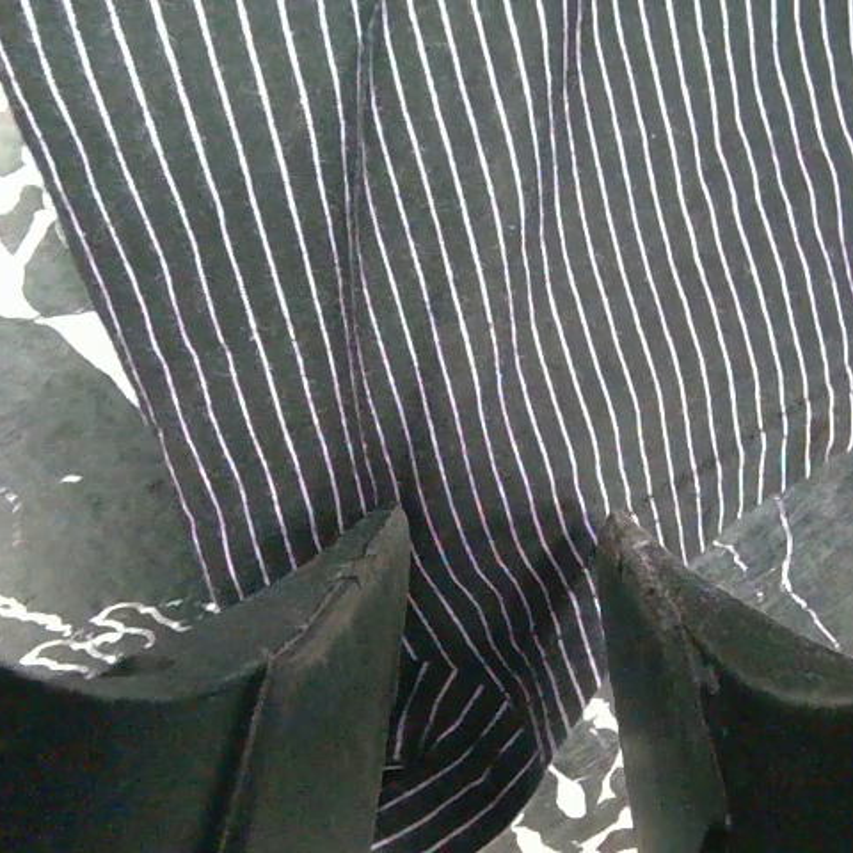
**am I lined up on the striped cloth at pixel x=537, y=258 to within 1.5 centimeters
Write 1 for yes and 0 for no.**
0

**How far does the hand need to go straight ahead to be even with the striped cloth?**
3.7 centimeters

